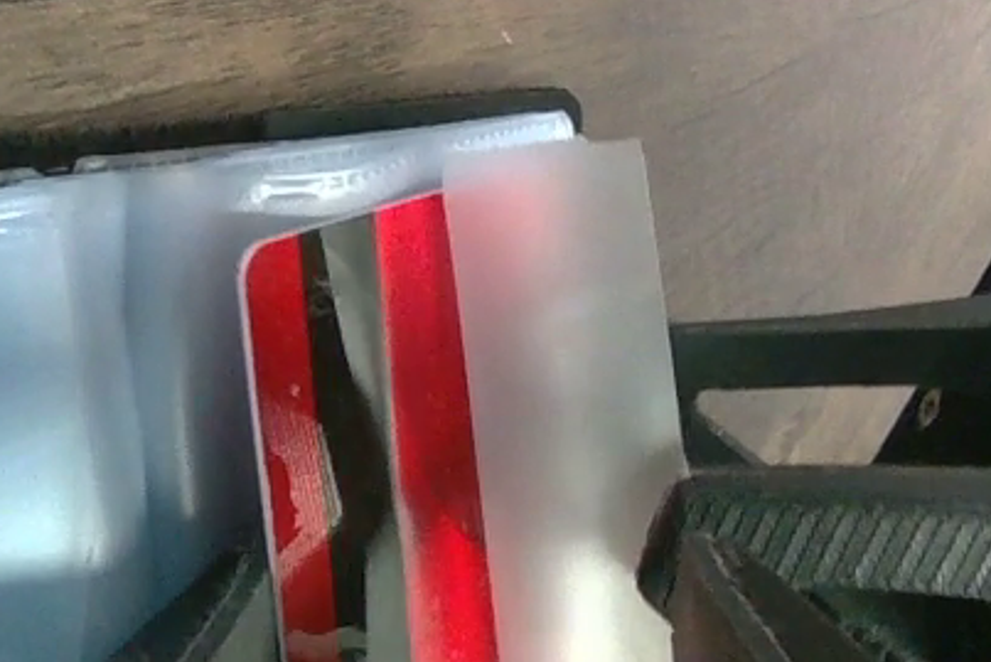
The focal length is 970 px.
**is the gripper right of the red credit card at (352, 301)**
Yes.

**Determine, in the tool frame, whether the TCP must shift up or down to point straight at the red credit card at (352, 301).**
Up.

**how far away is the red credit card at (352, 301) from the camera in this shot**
Approx. 9.1 cm.

